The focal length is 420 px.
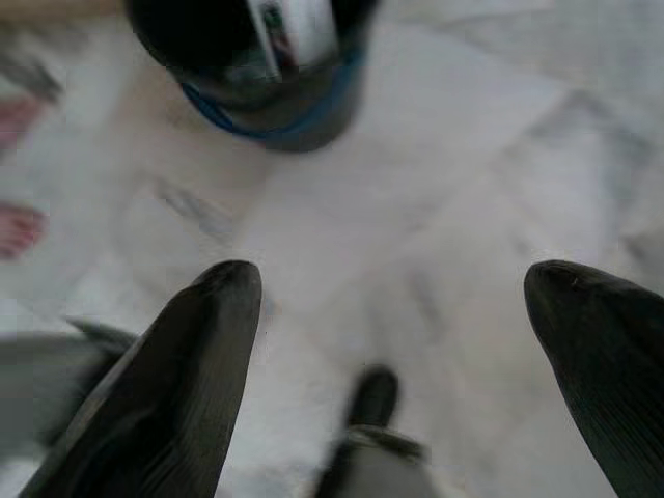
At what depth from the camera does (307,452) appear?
0.634 metres

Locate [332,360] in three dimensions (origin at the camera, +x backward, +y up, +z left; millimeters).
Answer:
(-645, -183, -7)

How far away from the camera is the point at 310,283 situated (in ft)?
2.180

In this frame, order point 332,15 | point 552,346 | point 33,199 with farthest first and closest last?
1. point 33,199
2. point 332,15
3. point 552,346

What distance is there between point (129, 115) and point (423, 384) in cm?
72.1

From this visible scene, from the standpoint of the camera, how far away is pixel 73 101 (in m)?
0.818

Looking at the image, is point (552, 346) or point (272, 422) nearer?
point (552, 346)

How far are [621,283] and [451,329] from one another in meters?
0.582

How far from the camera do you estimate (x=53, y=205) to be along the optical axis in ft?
2.585

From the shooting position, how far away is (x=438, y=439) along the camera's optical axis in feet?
2.013

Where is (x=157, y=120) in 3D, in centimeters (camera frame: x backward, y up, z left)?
(-78.5, 23.0, 32.4)

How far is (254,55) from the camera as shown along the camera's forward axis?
66.8 cm

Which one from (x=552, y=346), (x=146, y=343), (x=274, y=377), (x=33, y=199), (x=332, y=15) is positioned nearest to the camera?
(x=146, y=343)

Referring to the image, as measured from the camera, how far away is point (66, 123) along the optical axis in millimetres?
814

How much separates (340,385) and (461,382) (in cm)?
18.2

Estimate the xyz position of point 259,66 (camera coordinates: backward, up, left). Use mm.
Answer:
(-639, 271, 105)

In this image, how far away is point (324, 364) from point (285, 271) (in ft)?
0.521

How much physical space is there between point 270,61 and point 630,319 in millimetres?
606

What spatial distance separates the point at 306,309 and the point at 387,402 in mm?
184

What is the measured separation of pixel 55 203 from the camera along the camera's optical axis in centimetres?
78.7

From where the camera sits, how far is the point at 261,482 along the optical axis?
637 mm

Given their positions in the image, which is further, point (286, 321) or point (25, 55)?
point (25, 55)
